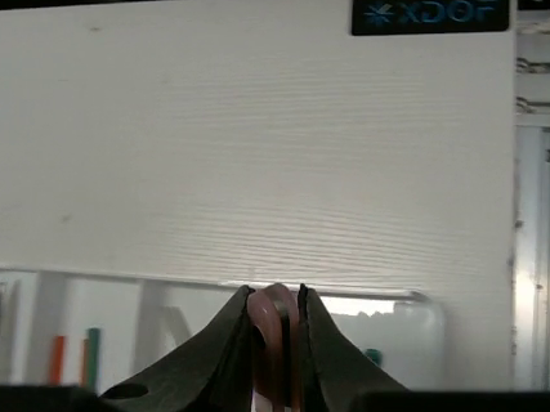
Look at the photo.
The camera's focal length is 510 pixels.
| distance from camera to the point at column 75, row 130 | 0.414 meters. |
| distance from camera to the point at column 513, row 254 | 0.314 meters. |
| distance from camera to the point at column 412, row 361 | 0.312 meters. |
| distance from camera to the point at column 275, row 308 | 0.129 meters. |
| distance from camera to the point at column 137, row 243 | 0.379 meters. |
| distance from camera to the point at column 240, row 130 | 0.378 meters. |
